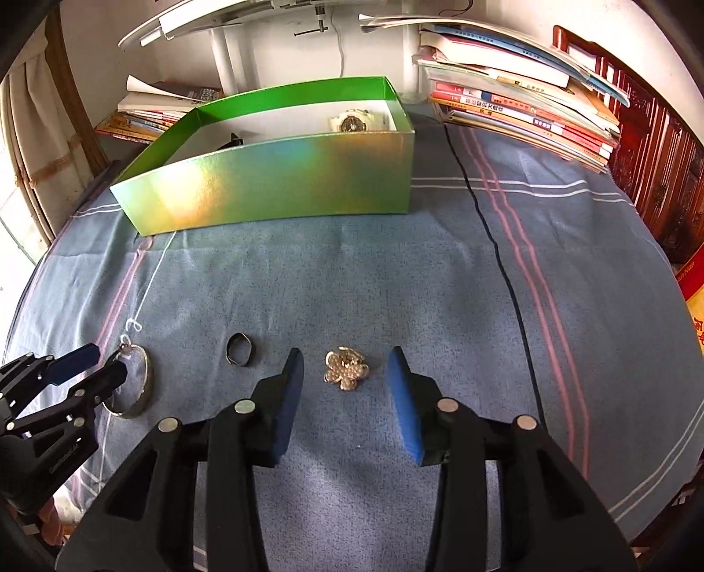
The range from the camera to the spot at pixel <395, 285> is 17 cm.
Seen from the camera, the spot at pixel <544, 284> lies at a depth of 16 cm.
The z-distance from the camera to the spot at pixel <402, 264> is 18 cm.
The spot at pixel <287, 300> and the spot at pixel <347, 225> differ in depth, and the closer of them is the spot at pixel <287, 300>.
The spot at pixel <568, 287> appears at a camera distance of 16 cm.
